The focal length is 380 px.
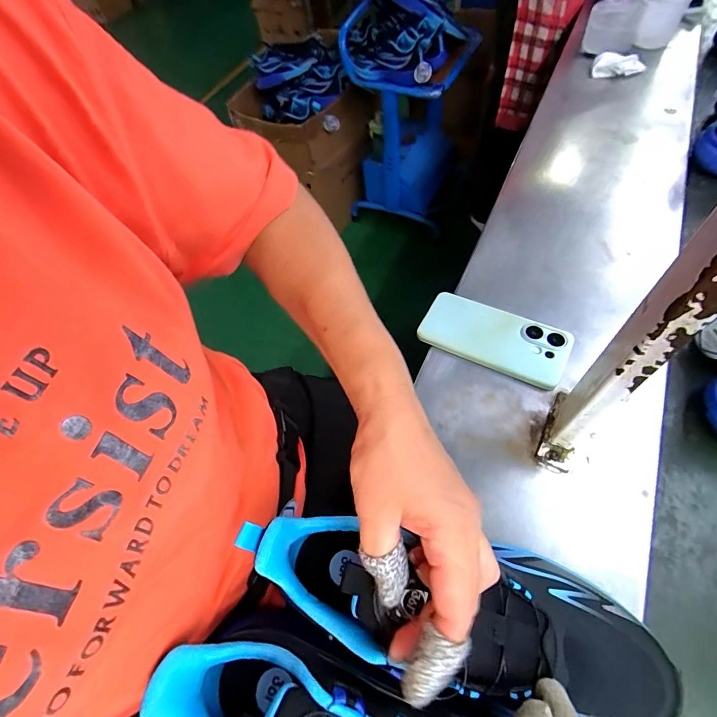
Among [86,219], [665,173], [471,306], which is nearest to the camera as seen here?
[86,219]

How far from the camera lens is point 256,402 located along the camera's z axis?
0.360m

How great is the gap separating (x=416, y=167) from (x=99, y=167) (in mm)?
1504

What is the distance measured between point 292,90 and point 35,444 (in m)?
1.513

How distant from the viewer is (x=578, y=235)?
1.746 ft

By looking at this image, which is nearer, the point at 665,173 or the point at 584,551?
the point at 584,551

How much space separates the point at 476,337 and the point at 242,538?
325 mm

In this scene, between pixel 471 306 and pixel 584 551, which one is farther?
pixel 471 306

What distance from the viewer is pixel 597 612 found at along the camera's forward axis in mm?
260

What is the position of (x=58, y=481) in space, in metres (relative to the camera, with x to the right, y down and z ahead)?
(-0.113, 0.046, 0.144)

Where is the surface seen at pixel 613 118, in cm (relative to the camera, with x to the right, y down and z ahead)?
(44.9, -42.2, 67.5)

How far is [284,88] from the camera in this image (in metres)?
1.337

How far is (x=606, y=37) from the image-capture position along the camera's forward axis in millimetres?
776

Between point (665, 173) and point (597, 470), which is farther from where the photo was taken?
point (665, 173)

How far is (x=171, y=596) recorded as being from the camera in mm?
224

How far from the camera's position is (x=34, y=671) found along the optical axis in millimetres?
137

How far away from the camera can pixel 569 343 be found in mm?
422

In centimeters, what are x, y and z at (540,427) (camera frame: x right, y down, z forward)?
(18.4, 7.0, 38.8)

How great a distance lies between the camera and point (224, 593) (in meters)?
0.280

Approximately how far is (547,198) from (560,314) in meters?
0.238

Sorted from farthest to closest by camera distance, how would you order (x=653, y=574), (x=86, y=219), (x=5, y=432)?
(x=653, y=574)
(x=86, y=219)
(x=5, y=432)

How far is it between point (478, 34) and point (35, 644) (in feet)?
5.508

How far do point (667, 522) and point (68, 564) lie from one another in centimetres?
44.4
